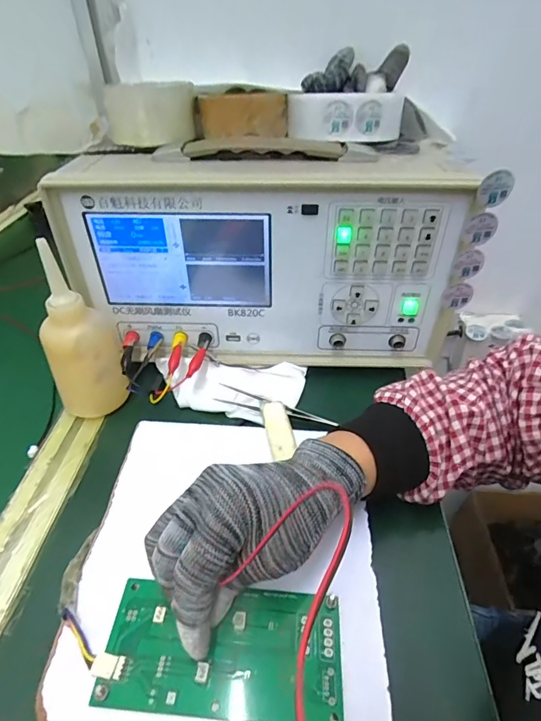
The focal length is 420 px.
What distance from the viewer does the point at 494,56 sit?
37.8 centimetres

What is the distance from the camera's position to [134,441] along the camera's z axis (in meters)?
0.357

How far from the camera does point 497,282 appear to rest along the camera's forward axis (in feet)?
1.956

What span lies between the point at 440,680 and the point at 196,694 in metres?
0.148

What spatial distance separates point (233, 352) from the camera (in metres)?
0.437

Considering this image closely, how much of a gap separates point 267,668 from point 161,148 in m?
0.400

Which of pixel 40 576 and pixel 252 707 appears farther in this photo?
pixel 40 576

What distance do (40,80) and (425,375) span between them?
1.643ft

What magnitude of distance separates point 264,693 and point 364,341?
0.294 meters

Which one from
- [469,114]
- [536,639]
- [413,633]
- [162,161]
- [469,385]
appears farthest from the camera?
[469,114]

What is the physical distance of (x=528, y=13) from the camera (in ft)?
0.948

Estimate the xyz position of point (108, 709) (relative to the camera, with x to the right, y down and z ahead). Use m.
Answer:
(-0.086, 0.185, 0.222)

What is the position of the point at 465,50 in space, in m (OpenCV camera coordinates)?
(0.183, -0.291, 0.394)

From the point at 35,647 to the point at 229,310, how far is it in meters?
0.294

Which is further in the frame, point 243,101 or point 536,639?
point 243,101

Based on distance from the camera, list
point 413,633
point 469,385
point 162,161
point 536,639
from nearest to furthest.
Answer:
point 536,639, point 413,633, point 469,385, point 162,161

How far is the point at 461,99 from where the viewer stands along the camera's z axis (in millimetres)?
507

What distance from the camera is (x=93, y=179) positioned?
33.0 cm

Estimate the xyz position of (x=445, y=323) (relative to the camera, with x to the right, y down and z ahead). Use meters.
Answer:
(0.171, -0.037, 0.411)

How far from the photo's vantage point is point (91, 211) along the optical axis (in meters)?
0.349

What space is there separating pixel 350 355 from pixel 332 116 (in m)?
0.219

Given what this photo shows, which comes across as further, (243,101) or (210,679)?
(243,101)

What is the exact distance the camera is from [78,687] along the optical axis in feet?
0.751
